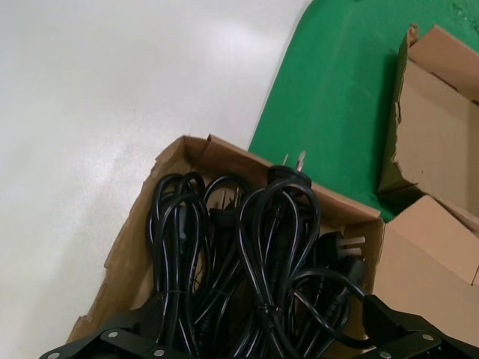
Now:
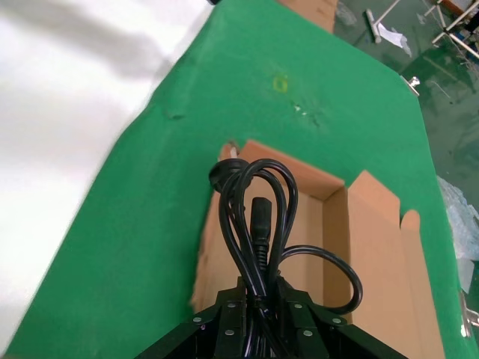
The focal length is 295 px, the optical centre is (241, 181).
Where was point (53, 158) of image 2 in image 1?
[254, 19]
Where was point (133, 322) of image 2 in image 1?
[330, 173]
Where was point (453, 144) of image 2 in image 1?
out of view
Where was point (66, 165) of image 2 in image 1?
[265, 28]
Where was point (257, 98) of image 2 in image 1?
out of view
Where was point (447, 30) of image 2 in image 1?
out of view
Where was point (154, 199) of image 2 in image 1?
[339, 73]
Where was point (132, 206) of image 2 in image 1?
[322, 75]
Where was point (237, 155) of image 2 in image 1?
[415, 44]
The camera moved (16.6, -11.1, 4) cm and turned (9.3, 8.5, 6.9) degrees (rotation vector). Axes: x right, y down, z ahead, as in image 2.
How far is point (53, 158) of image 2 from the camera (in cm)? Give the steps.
In image 1: (254, 19)
Lens distortion: small
Without the rotation = (254, 19) rotated by (-9.3, -8.5, -6.9) degrees = (195, 78)
Shift in x = 195 - 53 = 142 px
Pixels from centre = 195 - 241 = -46 px
Depth = (focal length × move right - pixels from centre × move ahead) / shift = (295 × 16.6 - (-46) × 4) / 142 = (4897 - (-184)) / 142 = 5081 / 142 = 35.8 cm
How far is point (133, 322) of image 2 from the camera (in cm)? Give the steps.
In image 1: (330, 173)
Lens distortion: small
Without the rotation = (330, 173) rotated by (-9.3, -8.5, -6.9) degrees = (286, 213)
Shift in x = 286 - 133 = 153 px
Pixels from centre = 286 - 241 = 45 px
Depth = (focal length × move right - pixels from centre × move ahead) / shift = (295 × 16.6 - 45 × 4) / 153 = (4897 - 180) / 153 = 4717 / 153 = 30.8 cm
